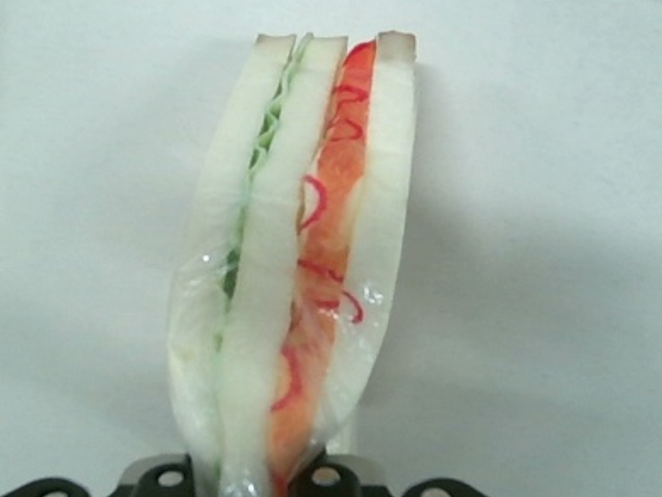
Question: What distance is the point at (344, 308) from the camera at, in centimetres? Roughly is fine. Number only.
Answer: 14

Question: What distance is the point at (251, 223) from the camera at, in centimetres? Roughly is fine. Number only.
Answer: 15

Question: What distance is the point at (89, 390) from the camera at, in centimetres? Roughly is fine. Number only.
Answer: 25

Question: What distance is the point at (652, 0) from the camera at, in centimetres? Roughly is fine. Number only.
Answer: 20

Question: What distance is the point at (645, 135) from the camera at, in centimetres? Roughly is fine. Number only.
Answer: 21

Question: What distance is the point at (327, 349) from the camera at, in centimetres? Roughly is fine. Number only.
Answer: 14

